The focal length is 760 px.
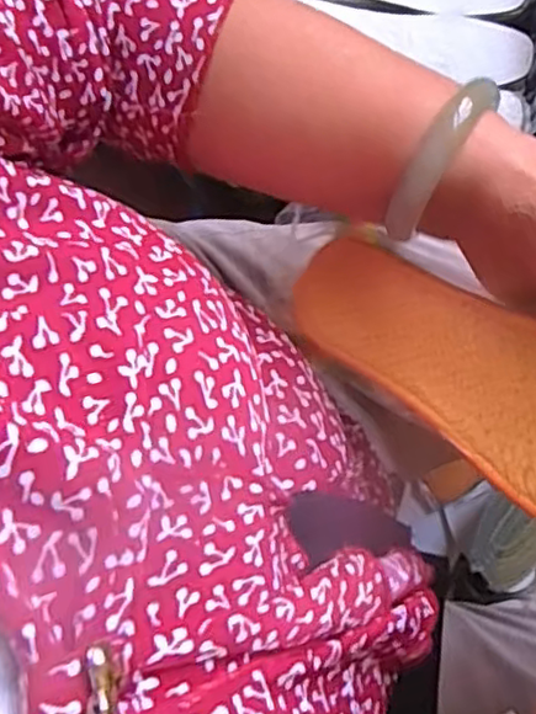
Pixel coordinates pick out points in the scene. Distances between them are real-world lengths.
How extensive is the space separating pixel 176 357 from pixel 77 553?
0.225 feet

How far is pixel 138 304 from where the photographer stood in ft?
0.858

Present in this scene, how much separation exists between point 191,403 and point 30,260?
2.66 inches

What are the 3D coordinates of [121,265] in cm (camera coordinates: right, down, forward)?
(-4.9, -3.2, 26.5)

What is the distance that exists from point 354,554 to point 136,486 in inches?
4.22

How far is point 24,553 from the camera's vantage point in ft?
0.696

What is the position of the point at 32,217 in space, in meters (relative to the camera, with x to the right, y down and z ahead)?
(-0.075, -0.046, 0.252)

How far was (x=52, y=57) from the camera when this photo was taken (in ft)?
0.921

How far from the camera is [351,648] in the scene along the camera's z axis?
0.933ft

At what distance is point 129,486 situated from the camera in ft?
0.743

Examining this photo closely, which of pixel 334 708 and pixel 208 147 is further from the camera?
pixel 208 147

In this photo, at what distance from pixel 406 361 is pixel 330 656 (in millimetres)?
117

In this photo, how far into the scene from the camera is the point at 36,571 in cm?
21.3

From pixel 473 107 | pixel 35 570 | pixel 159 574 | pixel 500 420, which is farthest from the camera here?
pixel 500 420

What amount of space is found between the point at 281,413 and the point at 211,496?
7.9 centimetres

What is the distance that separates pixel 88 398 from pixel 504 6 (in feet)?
1.865

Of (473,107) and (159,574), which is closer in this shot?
(159,574)

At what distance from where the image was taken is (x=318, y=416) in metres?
0.336

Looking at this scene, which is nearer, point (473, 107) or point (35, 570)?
point (35, 570)

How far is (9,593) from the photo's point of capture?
19.7 centimetres

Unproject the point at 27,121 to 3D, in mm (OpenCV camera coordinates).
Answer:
(-85, -85, 272)

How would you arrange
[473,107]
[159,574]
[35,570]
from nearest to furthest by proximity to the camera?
[35,570]
[159,574]
[473,107]

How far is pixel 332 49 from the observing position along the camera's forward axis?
0.289 meters
